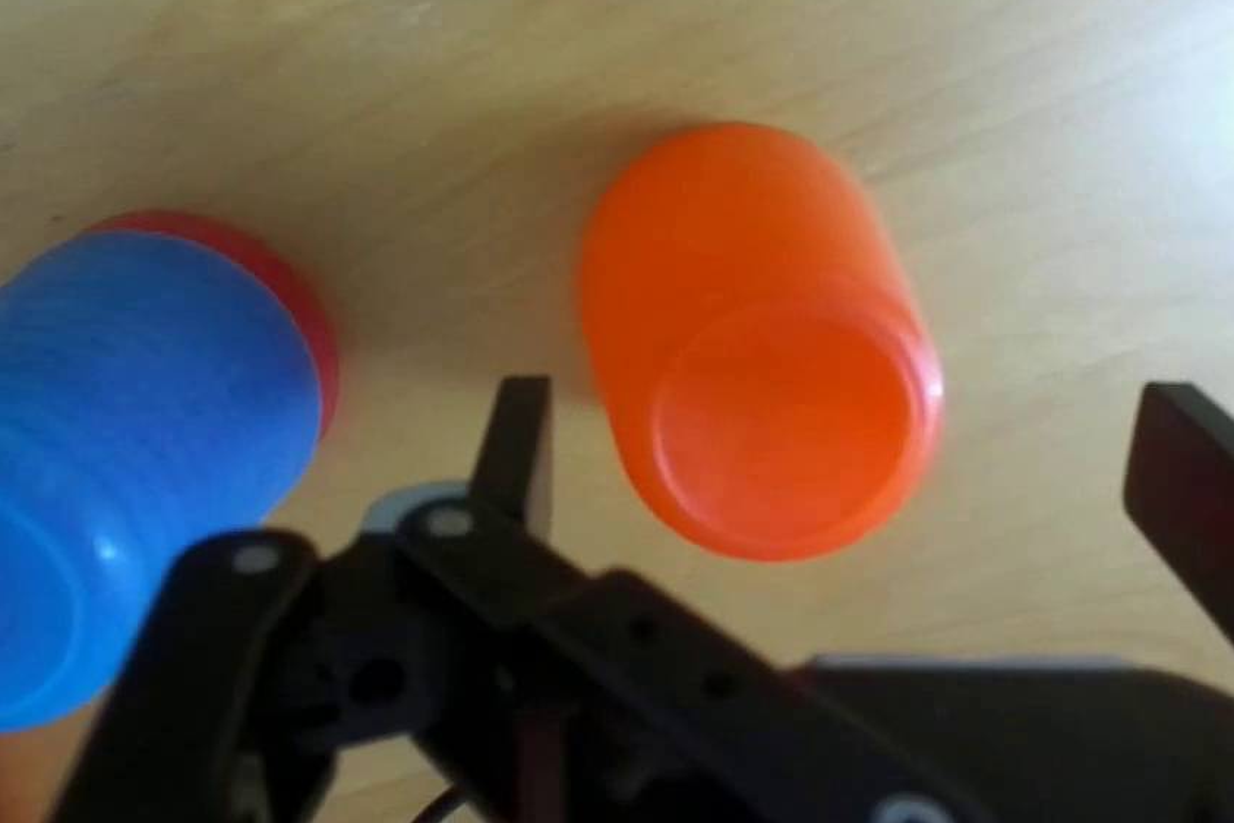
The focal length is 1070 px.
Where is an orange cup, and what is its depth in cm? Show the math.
Location: (763, 352)
Edge pixels: (605, 404), (906, 281)
Apparent size = sqrt((906 - 605)**2 + (404 - 281)**2) = 325 px
Real size ~ 5.5 cm
Distance from the camera = focal length * real size / apparent size = 1070 * 5.5 / 325 = 18.1 cm
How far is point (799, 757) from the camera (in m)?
0.07
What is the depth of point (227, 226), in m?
0.25
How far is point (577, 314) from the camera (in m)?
0.26
